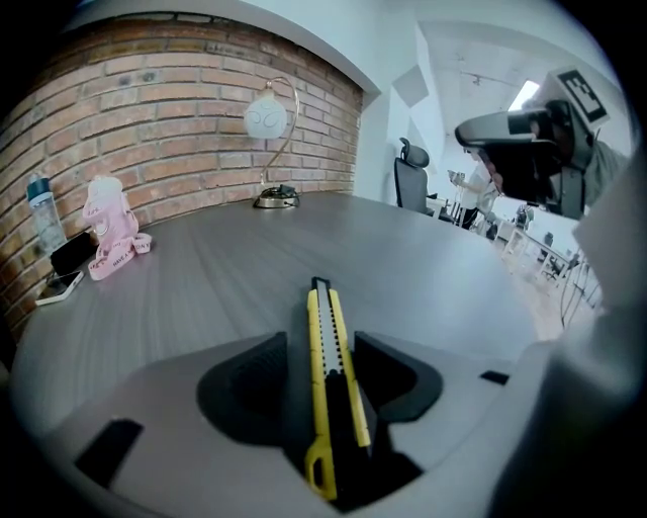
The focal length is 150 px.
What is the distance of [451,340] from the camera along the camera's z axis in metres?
0.102

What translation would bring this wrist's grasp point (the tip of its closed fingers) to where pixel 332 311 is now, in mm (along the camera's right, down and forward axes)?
(1, -13, 4)

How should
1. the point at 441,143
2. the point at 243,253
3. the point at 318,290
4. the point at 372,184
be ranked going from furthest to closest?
the point at 441,143 > the point at 372,184 > the point at 243,253 > the point at 318,290

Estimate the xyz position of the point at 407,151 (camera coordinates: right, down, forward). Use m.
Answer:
(0.507, -0.626, 0.711)

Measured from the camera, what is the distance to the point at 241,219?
0.339m

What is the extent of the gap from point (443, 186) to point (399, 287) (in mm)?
4370

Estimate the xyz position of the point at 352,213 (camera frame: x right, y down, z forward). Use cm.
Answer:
(9.1, -13.0, 43.0)

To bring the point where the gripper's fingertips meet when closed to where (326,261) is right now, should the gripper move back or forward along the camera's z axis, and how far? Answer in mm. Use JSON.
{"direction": "forward", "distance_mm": 93}

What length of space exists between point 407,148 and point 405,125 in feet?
1.242

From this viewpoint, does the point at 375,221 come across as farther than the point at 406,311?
Yes

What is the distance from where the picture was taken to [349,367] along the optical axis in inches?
3.13

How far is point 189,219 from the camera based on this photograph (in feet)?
1.097

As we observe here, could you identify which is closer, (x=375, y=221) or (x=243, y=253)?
(x=243, y=253)

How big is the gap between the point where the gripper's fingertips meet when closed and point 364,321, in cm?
3.3

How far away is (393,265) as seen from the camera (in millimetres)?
203

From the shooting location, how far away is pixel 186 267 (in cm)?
16.7

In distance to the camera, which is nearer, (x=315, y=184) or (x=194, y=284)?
(x=194, y=284)

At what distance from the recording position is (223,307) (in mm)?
125

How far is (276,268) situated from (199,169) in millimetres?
455

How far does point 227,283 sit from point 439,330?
21.8 cm

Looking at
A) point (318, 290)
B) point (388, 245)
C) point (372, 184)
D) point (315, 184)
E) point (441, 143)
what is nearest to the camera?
point (318, 290)

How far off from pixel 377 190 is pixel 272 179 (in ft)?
2.152

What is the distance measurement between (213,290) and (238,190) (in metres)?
0.469

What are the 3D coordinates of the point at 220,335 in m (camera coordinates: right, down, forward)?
(-0.079, 0.061, 0.101)

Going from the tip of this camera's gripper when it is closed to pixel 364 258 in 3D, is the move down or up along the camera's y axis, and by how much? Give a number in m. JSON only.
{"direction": "up", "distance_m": 0.053}

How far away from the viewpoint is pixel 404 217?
46.9 centimetres

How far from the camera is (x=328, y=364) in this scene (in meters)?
0.082
